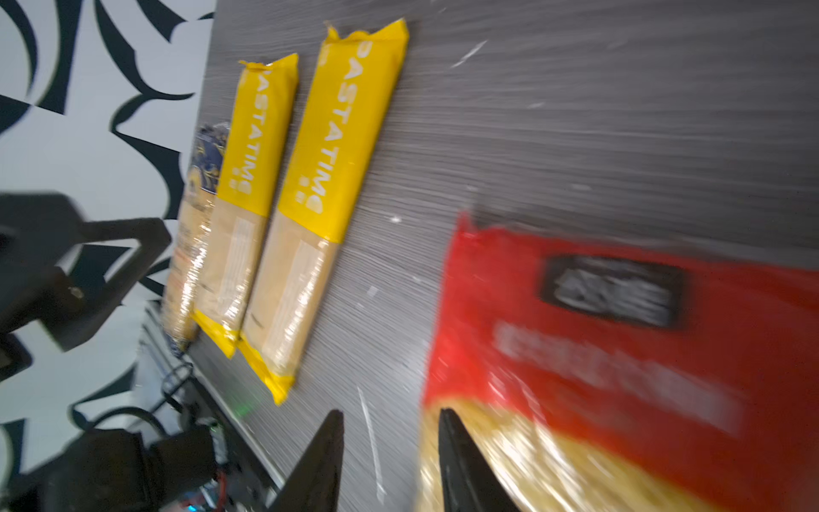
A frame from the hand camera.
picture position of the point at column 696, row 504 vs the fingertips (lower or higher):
lower
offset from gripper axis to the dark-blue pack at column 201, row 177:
24 centimeters left, then 1 centimeter up
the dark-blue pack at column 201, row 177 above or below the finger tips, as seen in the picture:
above
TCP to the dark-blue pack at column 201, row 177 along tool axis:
29 centimeters
